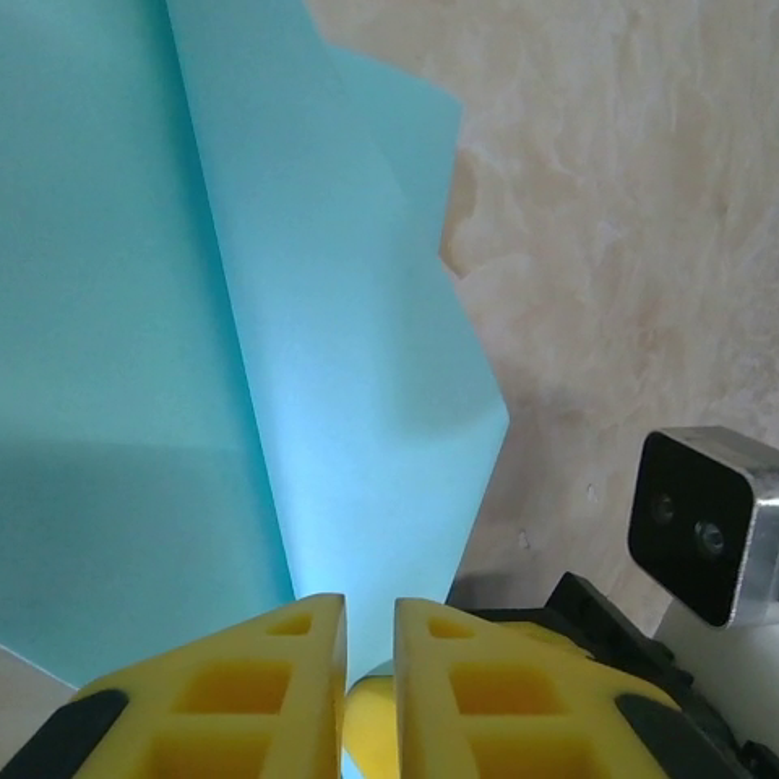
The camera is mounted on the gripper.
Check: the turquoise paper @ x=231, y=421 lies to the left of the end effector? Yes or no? yes
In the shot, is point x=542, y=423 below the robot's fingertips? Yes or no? no
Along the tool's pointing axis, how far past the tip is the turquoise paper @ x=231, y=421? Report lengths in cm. about 3.5 centimeters
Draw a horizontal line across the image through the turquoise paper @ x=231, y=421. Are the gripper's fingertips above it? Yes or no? no
